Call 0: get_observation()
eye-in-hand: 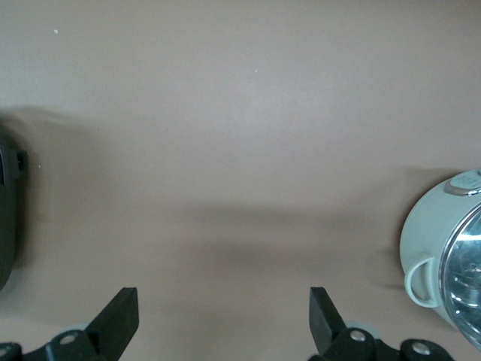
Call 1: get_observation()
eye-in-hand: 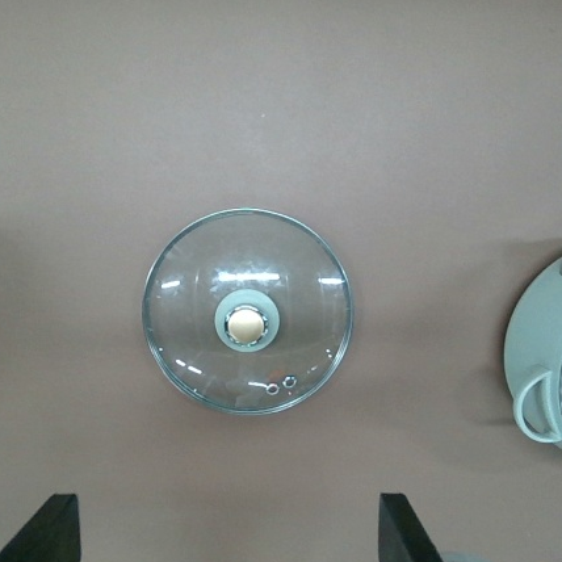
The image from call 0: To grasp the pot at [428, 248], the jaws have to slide right.
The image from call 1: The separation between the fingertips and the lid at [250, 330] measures 37.2 centimeters.
